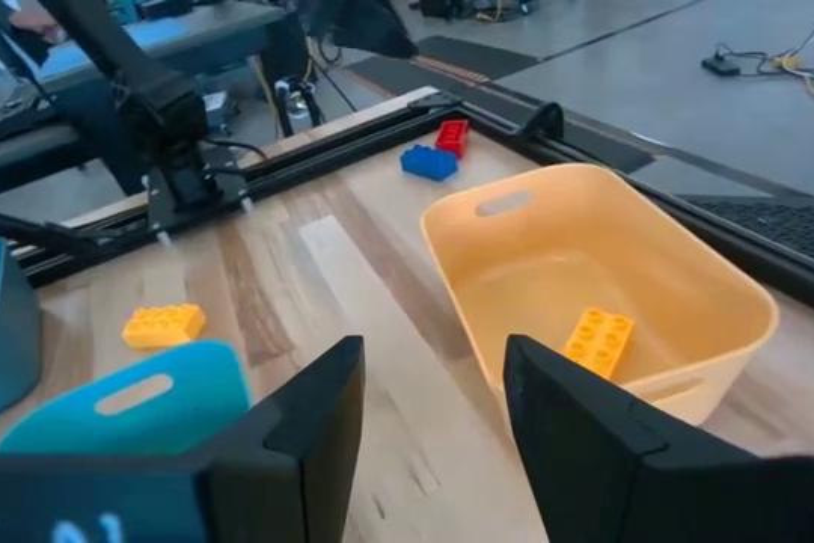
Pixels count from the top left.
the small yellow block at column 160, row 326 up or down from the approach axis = down
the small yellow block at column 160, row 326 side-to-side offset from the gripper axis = 21.3 centimeters left
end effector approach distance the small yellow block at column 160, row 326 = 28.5 centimeters
